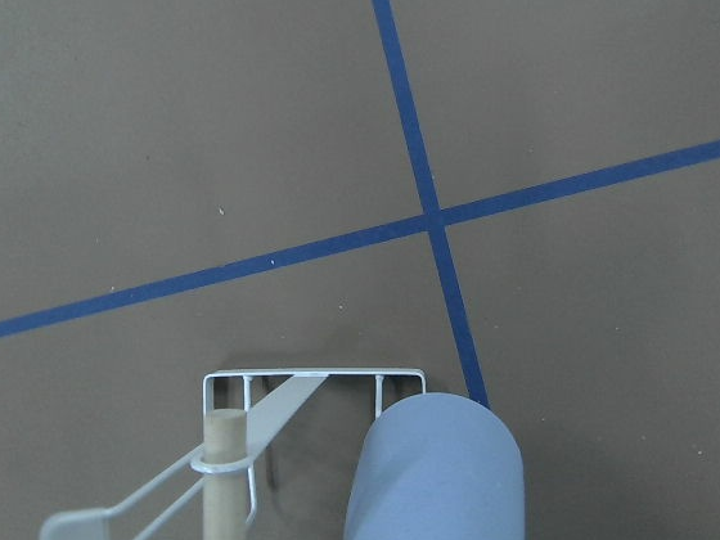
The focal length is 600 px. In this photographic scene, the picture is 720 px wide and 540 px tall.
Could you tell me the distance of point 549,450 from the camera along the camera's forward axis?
1.143ft

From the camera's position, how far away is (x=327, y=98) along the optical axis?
14.24 inches

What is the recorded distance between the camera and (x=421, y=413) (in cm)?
20.8

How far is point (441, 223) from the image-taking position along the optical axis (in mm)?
355

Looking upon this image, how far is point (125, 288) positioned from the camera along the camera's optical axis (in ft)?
1.241

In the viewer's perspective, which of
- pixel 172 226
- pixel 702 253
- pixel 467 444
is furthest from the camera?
pixel 172 226

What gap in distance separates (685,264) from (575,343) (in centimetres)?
7.6

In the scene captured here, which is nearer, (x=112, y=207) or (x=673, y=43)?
(x=673, y=43)

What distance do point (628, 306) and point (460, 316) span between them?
95 mm

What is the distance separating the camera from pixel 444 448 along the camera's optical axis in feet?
0.620

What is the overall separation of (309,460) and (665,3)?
340 millimetres

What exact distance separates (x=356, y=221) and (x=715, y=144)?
8.23 inches

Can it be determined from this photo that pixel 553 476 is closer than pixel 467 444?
No

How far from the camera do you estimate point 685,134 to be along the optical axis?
338mm

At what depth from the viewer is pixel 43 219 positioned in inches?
15.13

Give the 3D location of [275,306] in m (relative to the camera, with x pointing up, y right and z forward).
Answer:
(-0.022, -0.052, 0.367)

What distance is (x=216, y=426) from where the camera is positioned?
19.0 centimetres

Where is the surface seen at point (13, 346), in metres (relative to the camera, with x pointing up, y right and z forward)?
(-0.050, -0.225, 0.388)

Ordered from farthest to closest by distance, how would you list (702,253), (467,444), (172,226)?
(172,226) → (702,253) → (467,444)

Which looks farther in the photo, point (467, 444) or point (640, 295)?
point (640, 295)

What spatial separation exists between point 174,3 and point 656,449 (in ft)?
1.295

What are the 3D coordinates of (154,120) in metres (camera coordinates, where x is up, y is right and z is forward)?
(0.095, -0.129, 0.375)

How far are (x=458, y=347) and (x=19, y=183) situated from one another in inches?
11.78
